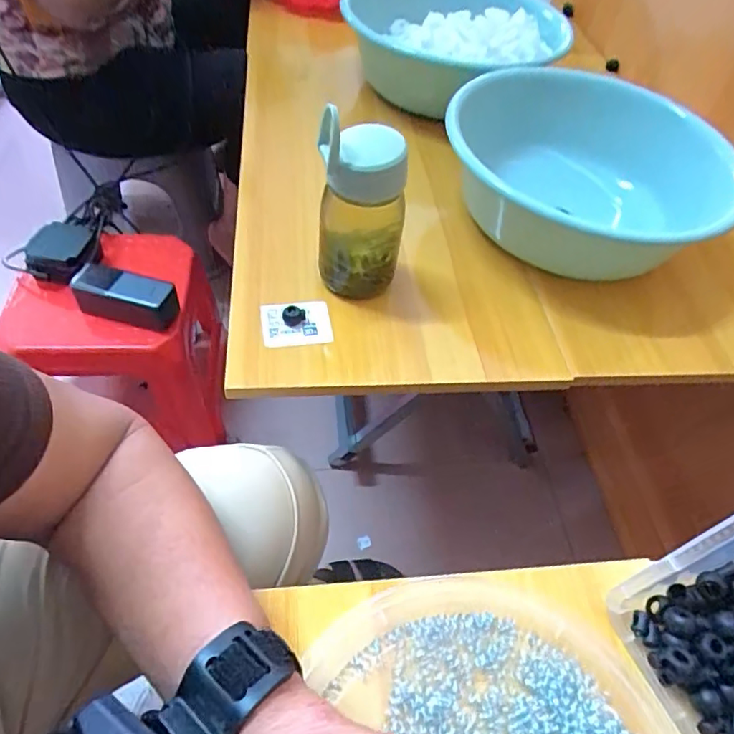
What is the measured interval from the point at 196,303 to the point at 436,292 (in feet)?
1.962

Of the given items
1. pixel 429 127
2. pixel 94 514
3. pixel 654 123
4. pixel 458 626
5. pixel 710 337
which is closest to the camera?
pixel 94 514

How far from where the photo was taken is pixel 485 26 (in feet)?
2.477

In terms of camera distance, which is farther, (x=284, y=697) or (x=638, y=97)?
(x=638, y=97)

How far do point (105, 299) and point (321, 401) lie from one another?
32.7cm

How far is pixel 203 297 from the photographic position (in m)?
0.976

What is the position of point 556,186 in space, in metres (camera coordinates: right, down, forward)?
(0.237, -0.226, 0.673)

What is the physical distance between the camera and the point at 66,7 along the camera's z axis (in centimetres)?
67.8

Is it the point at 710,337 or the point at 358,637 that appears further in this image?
the point at 710,337

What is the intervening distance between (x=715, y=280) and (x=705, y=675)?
0.410 metres

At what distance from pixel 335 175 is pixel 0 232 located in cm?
135.4

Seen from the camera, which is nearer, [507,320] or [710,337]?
[710,337]

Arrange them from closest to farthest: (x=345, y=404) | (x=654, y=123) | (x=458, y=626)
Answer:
(x=458, y=626) → (x=654, y=123) → (x=345, y=404)

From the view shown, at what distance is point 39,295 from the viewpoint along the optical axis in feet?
2.463

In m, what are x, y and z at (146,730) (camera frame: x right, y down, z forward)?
(-0.089, 0.147, 0.218)

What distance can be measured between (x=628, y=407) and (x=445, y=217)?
17.68 inches

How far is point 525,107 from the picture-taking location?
62.4 cm

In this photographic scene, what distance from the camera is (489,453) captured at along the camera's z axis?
3.084 ft

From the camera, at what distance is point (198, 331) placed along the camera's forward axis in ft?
3.502

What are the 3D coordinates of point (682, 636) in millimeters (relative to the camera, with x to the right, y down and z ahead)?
(189, 162, 318)

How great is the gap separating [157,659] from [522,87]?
0.636 m

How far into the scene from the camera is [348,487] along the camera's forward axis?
0.955m

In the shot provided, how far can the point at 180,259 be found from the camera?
80.8cm
